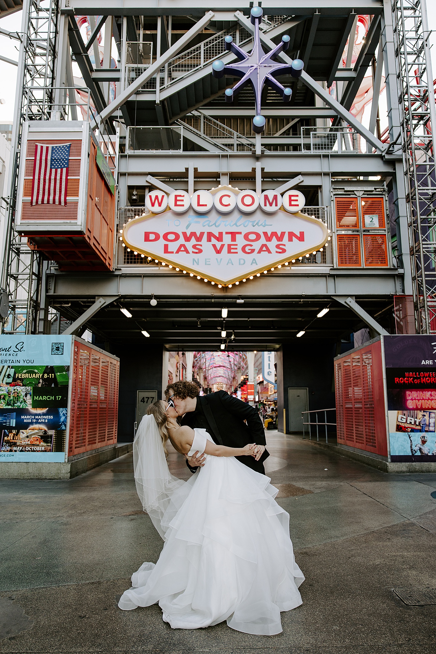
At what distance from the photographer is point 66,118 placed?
1280 centimetres

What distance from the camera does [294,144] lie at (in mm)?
22391

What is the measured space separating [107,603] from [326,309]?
1346 centimetres

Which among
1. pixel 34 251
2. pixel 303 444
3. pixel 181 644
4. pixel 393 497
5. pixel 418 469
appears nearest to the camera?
pixel 181 644

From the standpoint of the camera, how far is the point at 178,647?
10.2 feet

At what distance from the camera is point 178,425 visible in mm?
4203

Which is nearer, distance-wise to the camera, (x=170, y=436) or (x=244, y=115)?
(x=170, y=436)

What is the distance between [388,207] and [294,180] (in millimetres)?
2984

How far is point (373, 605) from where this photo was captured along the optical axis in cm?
371

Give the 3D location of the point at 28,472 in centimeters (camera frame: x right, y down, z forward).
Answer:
(-436, 334, 1080)

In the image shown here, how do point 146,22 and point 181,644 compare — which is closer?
point 181,644

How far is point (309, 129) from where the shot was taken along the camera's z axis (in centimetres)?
2384

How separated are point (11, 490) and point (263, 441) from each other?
7.10 meters

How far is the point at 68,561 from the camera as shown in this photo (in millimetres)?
4961

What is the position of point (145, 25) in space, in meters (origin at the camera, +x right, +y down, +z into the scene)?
(-3.62, -15.07, 23.45)

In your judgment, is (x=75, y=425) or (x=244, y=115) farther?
(x=244, y=115)

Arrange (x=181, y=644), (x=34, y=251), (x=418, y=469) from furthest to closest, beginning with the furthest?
(x=34, y=251) > (x=418, y=469) > (x=181, y=644)

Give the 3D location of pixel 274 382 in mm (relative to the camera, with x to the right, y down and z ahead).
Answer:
(4277, 4145, 35344)

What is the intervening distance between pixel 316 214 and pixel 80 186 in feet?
24.5

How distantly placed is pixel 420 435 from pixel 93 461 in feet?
28.0

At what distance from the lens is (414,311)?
13484 millimetres

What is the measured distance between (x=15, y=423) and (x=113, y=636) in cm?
875

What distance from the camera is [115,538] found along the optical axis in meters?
5.85
